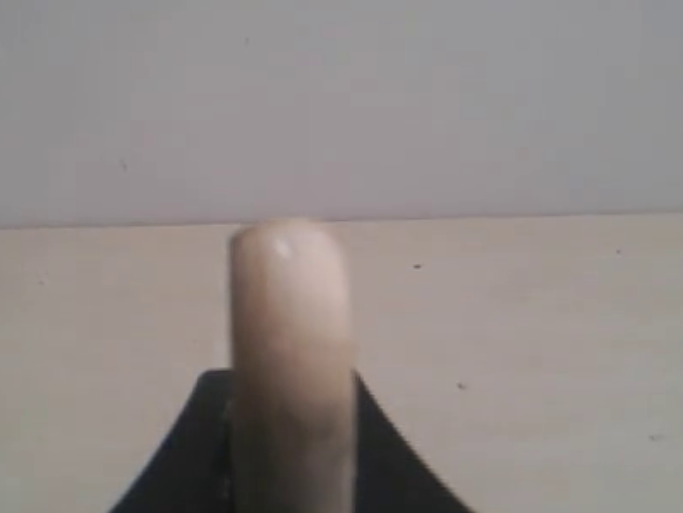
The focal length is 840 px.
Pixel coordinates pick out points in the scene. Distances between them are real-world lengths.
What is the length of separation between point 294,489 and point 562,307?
404 millimetres

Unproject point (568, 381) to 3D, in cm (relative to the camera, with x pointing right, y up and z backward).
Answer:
(10.5, -5.8, -41.3)

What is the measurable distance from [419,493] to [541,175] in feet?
1.56

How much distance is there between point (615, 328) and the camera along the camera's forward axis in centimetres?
44.9

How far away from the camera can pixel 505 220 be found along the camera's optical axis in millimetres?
556

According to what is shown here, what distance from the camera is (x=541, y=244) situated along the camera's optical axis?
0.53 meters

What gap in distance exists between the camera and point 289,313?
0.263ft

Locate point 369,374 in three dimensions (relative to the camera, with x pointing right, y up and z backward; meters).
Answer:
(0.013, -0.057, -0.421)

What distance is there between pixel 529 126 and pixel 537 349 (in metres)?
0.15

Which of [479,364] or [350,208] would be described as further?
[350,208]

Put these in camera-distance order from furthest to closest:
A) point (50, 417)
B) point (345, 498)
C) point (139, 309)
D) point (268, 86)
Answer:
point (268, 86) → point (139, 309) → point (50, 417) → point (345, 498)

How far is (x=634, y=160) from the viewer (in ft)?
1.76

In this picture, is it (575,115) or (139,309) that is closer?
(139,309)

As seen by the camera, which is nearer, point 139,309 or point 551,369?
point 551,369

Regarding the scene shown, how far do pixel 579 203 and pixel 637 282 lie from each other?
81mm

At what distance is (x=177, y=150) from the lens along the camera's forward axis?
54.1cm

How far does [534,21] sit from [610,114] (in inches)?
2.97

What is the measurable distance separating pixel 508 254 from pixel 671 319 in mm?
98

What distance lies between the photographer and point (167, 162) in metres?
0.55

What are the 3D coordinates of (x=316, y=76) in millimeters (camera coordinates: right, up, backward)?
(-15, 110, -512)

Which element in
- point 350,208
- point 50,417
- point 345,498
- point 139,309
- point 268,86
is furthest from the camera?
point 350,208

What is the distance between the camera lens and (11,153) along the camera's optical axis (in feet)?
1.79

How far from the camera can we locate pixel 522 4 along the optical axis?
1.597 ft
